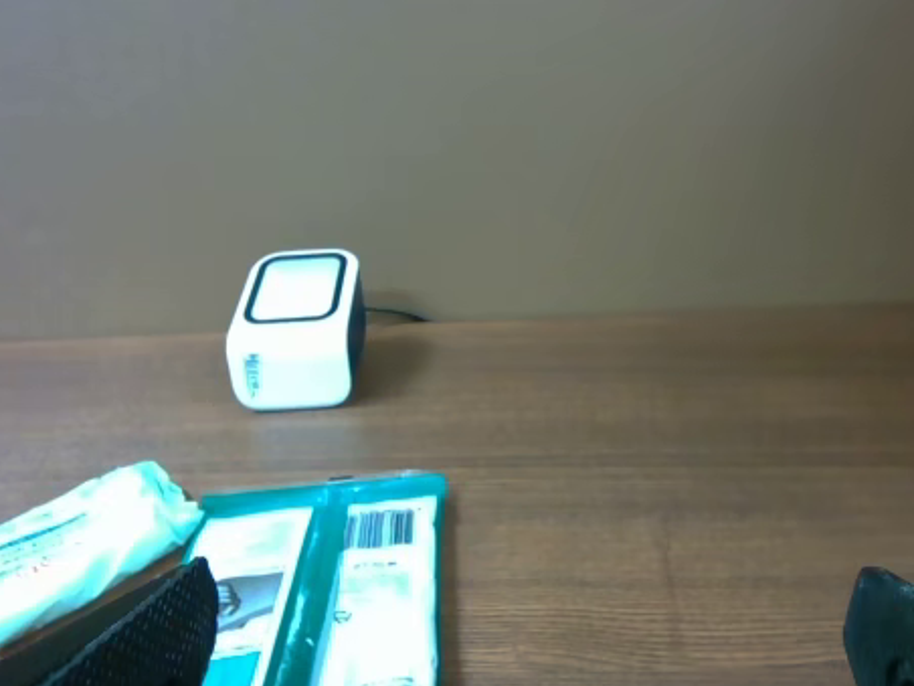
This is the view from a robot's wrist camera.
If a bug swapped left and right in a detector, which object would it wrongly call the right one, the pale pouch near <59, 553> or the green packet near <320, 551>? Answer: the pale pouch
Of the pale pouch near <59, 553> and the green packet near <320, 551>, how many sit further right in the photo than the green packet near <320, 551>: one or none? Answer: none
